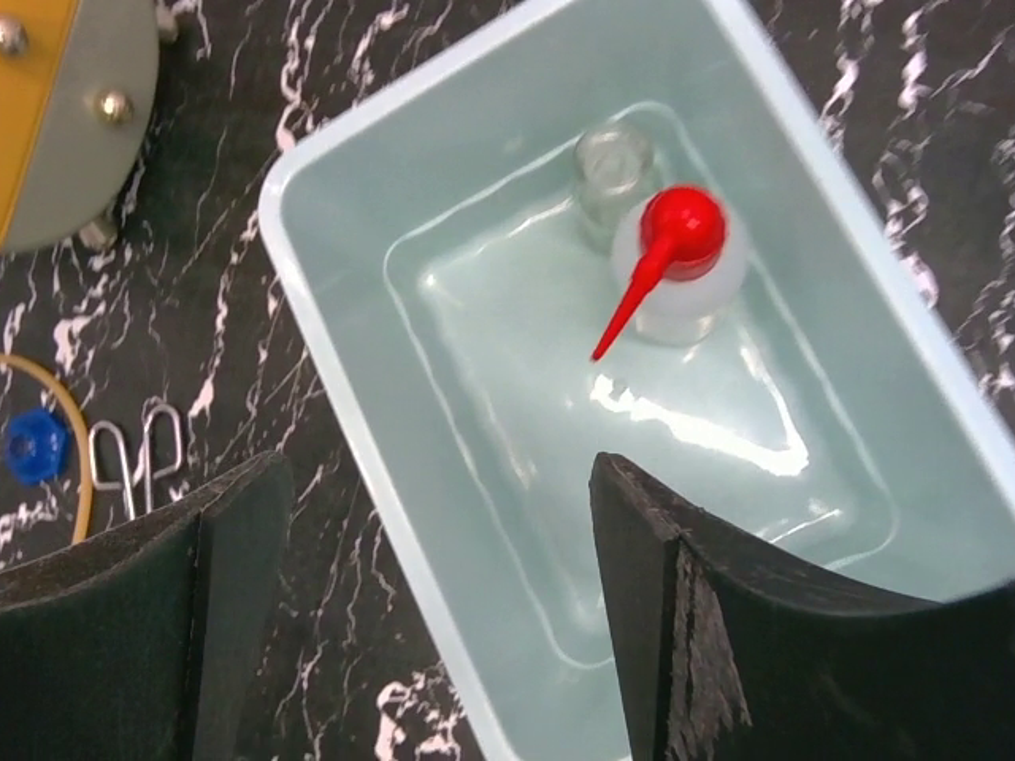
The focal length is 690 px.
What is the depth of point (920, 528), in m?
0.296
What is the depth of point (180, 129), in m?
0.490
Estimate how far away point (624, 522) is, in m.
0.117
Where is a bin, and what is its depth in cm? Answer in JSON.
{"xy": [354, 381], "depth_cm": 28.9}
